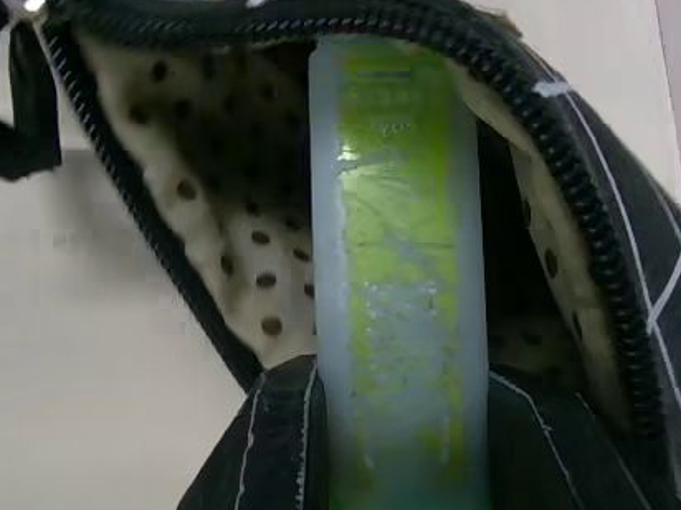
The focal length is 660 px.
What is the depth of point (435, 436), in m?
0.087
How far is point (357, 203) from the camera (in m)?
0.088
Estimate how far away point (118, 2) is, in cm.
8.6
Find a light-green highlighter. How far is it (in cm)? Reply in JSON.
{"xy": [399, 340], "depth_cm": 8.7}
